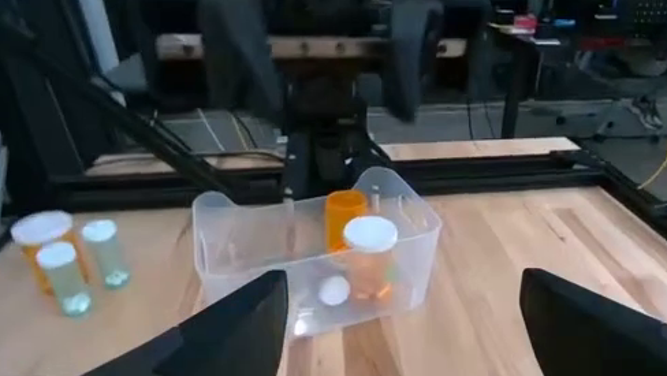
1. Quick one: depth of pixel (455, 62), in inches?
Roughly 9.6 in
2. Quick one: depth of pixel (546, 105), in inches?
Roughly 131.9 in
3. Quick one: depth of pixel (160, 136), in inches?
Roughly 20.9 in
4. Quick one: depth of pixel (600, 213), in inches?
Roughly 19.9 in
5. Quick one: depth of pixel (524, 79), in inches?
Roughly 96.6 in
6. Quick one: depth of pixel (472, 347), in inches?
Roughly 13.3 in
